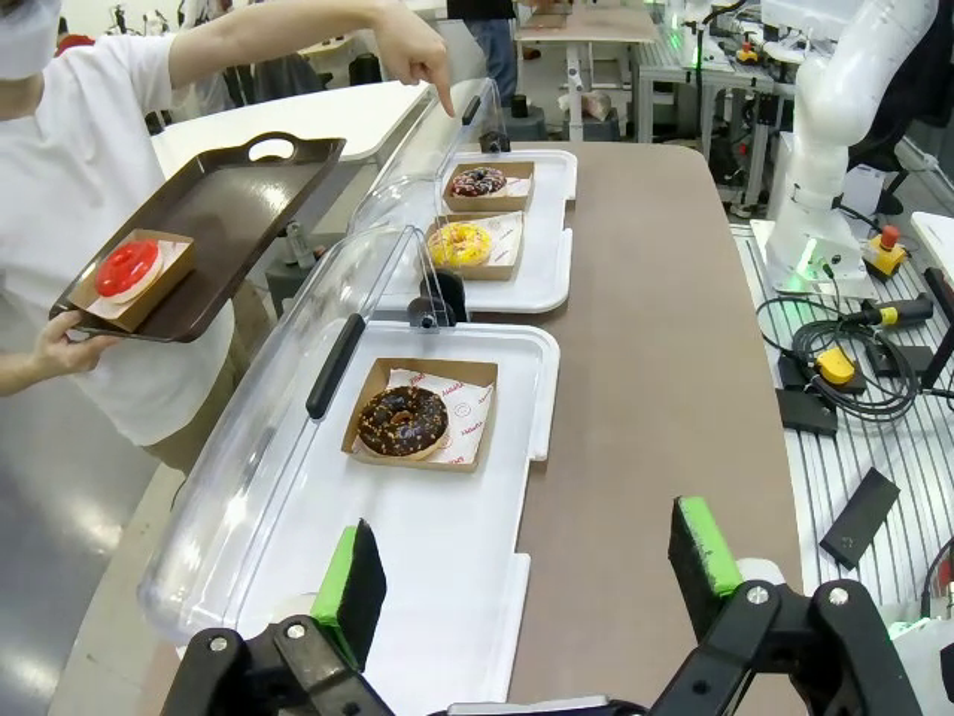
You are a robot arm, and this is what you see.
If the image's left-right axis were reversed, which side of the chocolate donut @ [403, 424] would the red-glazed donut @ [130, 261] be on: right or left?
right
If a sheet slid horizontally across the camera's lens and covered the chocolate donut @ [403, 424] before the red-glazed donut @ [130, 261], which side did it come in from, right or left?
right
